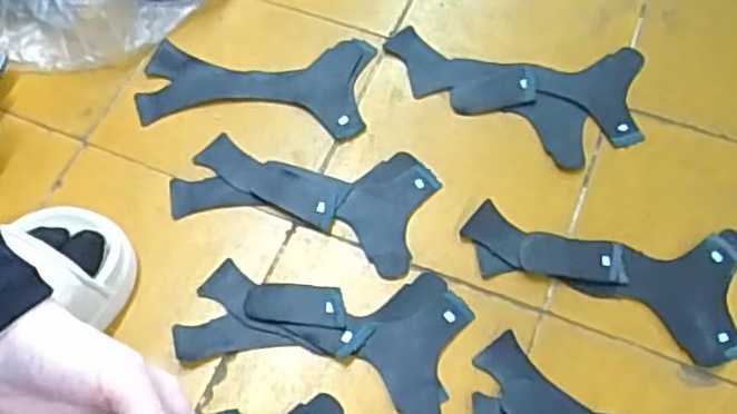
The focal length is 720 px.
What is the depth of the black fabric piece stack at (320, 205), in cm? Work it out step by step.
Edges: (169, 186), (411, 254)
Real size ~ 20.3 cm
Size in the image = sqrt((411 - 169)**2 + (254 - 186)**2) = 251 px
Distance = focal length * real size / size in the image = 720 * 20.3 / 251 = 58.2 cm
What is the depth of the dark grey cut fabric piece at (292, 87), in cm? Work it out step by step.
Edges: (134, 100), (361, 118)
Real size ~ 20.2 cm
Size in the image = sqrt((361 - 134)**2 + (118 - 100)**2) = 228 px
Distance = focal length * real size / size in the image = 720 * 20.2 / 228 = 63.8 cm
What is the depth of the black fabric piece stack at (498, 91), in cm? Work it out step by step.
Edges: (383, 47), (639, 72)
Real size ~ 22.0 cm
Size in the image = sqrt((639 - 383)**2 + (72 - 47)**2) = 257 px
Distance = focal length * real size / size in the image = 720 * 22.0 / 257 = 61.6 cm
